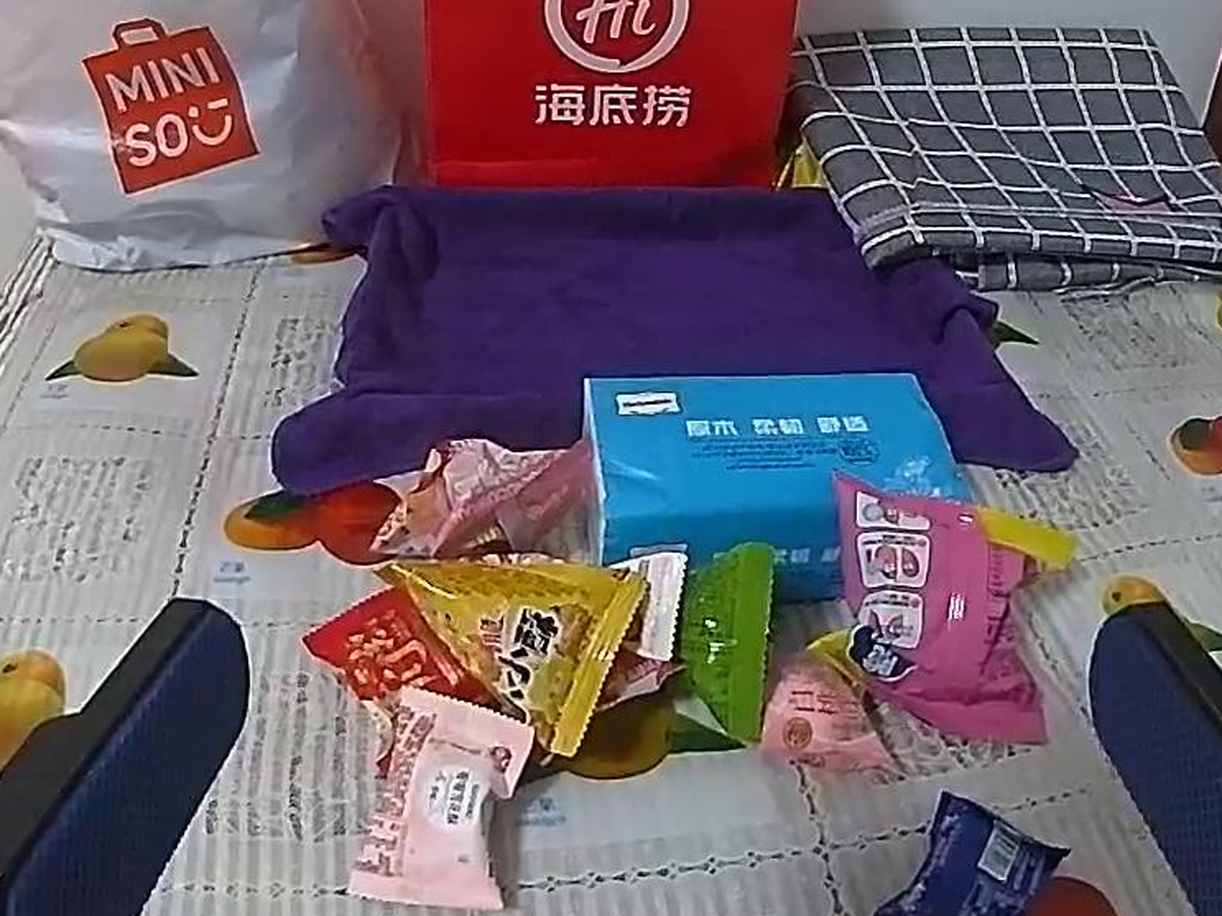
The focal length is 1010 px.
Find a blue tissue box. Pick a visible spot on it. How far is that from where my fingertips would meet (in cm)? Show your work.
Where the fingertips would meet: at (669, 582), depth ≈ 13.1 cm
Blue tissue box: at (703, 466), depth ≈ 40.3 cm
Ahead = object depth - fingertip depth = 40.3 - 13.1 = 27.2 cm
Right of the fingertips ≈ 1.3 cm
Down from the fingertips ≈ 2.4 cm
Distance = √(ahead² + right² + down²) = √(27.2² + 1.3² + 2.4²) = 27.3 cm
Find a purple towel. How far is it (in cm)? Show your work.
Location: (492, 301)
Opposite edges: (342, 340), (990, 321)
Size in the image = √((990 - 342)² + (340 - 321)²) = 648 px
True size ≈ 35.1 cm
Depth = focal length × true size / size in the image = 1010 × 35.1 / 648 = 54.7 cm
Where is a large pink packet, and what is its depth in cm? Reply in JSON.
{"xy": [931, 584], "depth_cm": 35.5}
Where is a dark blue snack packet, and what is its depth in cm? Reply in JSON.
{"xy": [967, 903], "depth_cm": 29.0}
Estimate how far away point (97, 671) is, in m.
0.347
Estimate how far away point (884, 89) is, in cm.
72.1
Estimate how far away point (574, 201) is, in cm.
63.4
